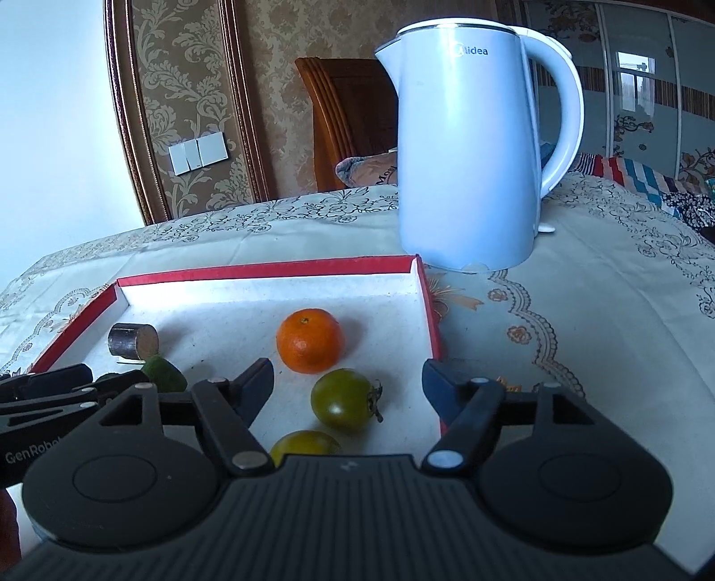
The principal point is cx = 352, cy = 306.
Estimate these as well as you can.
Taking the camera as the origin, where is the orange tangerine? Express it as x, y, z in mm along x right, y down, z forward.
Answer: -22, 34, 194
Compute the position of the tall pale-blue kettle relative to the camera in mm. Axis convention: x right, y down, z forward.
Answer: 107, -114, 253
